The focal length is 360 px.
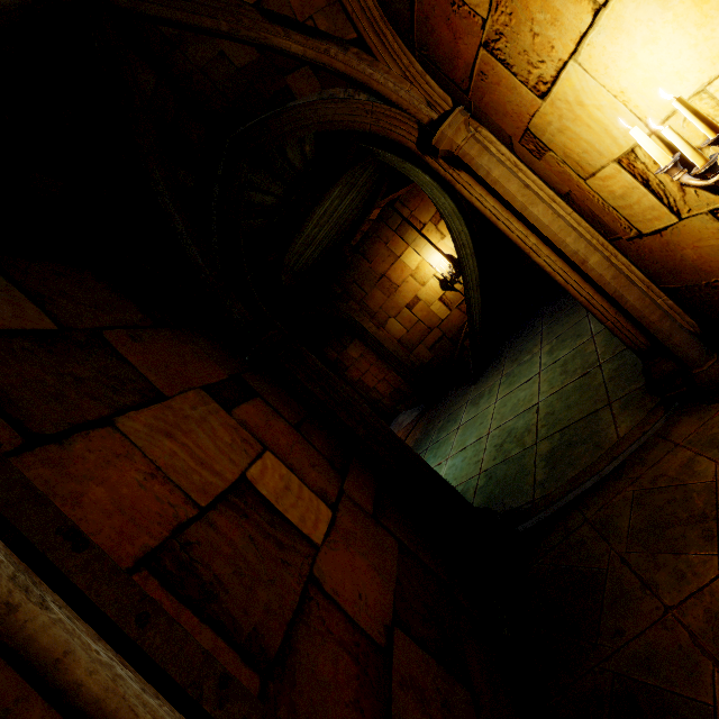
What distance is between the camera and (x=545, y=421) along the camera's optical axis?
5484 millimetres

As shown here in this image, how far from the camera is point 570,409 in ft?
17.0

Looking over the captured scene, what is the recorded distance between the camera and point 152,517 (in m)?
1.75

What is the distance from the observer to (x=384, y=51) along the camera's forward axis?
342 cm

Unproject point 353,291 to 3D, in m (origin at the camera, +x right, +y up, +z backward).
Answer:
(-0.22, 2.38, -12.58)

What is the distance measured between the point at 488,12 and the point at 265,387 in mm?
3458

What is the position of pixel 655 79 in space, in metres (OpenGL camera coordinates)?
(1.56, 1.48, -1.90)

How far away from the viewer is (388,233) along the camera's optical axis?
1217 cm

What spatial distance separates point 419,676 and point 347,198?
8063mm

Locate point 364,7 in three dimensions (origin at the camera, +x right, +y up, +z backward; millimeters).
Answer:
(44, 3092, -3156)

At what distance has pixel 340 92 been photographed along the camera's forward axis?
150 inches

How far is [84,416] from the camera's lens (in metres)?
1.92

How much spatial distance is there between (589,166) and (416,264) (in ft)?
31.4

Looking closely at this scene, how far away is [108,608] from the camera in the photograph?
1.09 meters

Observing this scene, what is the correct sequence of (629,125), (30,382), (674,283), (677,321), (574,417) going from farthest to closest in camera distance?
(574,417) > (677,321) > (674,283) > (629,125) > (30,382)

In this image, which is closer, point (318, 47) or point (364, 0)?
point (364, 0)

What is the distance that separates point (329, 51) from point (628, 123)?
8.73 ft

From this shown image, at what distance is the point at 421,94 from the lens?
359 centimetres

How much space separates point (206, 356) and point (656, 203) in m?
3.82

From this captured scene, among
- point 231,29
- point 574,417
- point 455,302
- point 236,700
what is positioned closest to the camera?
point 236,700

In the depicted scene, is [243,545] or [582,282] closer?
[243,545]

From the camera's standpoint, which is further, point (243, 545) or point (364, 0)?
point (364, 0)

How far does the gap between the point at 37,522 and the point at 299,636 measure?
1335 mm
